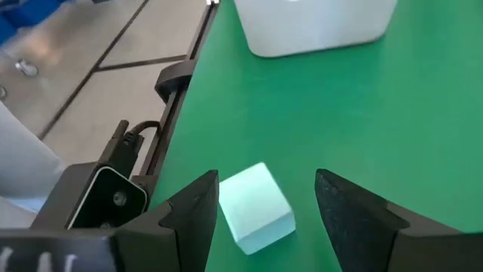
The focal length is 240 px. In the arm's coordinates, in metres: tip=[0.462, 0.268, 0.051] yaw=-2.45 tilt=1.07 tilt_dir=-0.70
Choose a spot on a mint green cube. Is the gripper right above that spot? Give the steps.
Mint green cube: at (256, 208)
Going straight down, the gripper lands at: (272, 190)
Gap right in the picture ~ -0.008 m
Gap up in the picture ~ -0.008 m
Picture right, in the arm's axes = (cos(yaw), sin(yaw)) = (cos(-2.45), sin(-2.45)) = (-0.770, -0.638)
Picture up, in the arm's axes = (-sin(yaw), cos(yaw)) = (0.638, -0.770)
Move = gap right * picture right + gap up * picture up = -0.008 * (-0.770, -0.638) + (-0.008) * (0.638, -0.770) = (0.001, 0.011) m
Goal = tip + move = (0.462, 0.268) + (0.001, 0.011) = (0.463, 0.279) m
Distance to move = sqrt(0.001**2 + 0.011**2) = 0.011 m
Lined up (within 0.02 m)? 0.011 < 0.02, so yes
